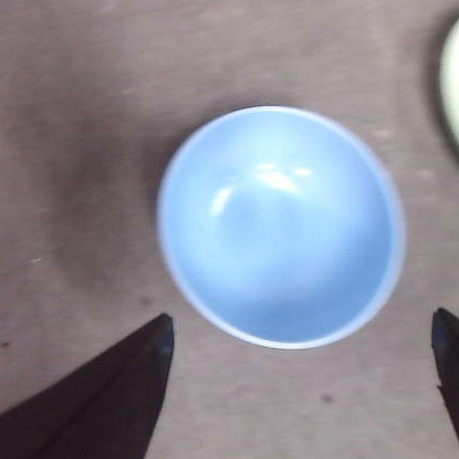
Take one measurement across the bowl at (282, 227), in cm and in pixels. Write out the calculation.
True size ≈ 13.4 cm
Edges: (280, 107), (280, 347)
Size in pixels = 347 − 107 = 240 px
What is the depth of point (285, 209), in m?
0.321
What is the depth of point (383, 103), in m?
0.381
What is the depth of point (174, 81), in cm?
33.7
